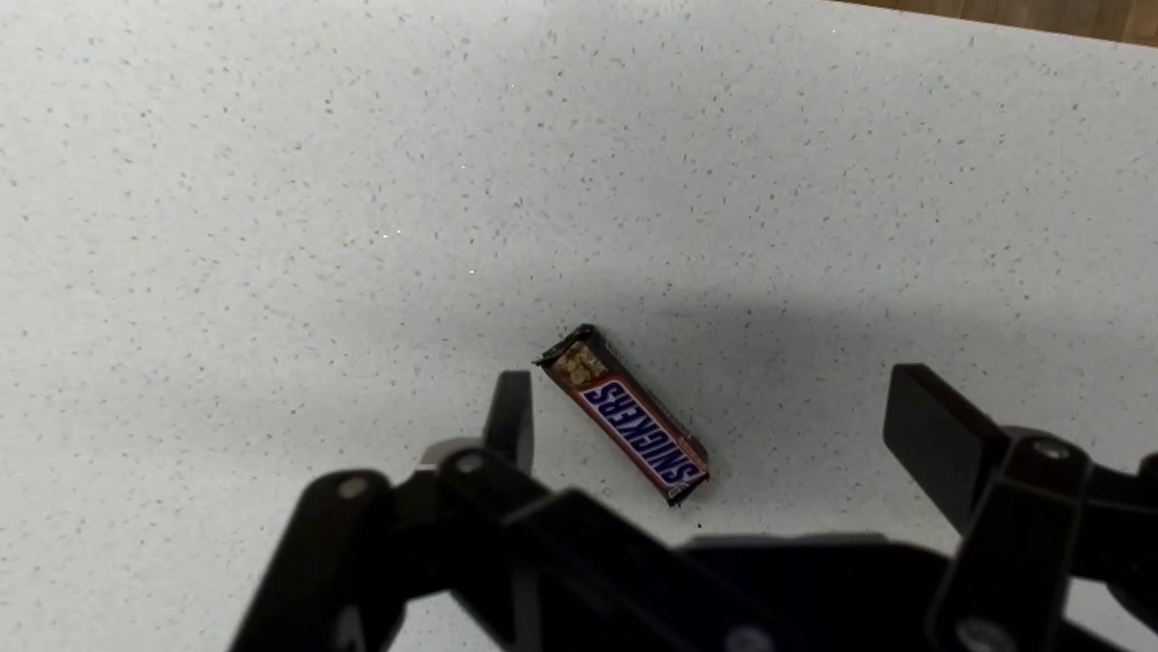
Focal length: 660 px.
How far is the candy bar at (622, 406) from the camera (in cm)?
36.5
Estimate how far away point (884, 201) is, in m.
0.337
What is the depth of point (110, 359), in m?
0.346
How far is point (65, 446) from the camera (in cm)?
35.8
